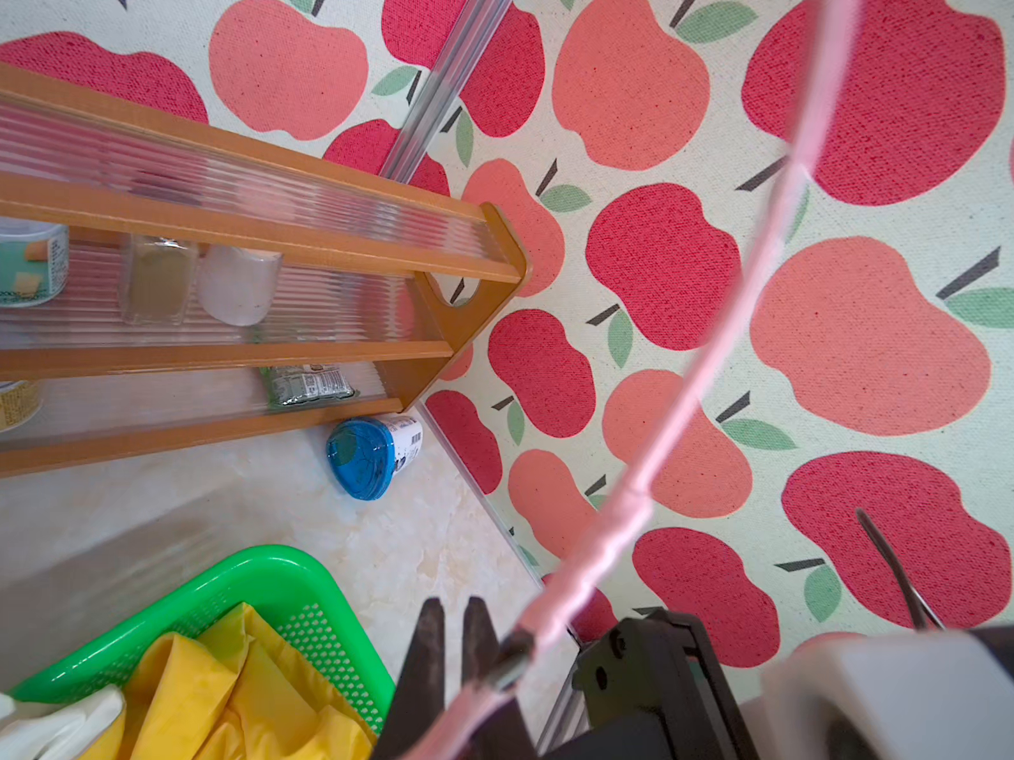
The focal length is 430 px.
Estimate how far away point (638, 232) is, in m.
0.501
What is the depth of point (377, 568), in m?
0.513
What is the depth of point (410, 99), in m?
0.597
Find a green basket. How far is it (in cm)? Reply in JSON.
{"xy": [273, 578], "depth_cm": 37.3}
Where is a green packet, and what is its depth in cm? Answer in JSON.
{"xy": [307, 384], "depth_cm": 54.5}
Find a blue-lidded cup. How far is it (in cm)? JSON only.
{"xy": [371, 445], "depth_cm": 51.6}
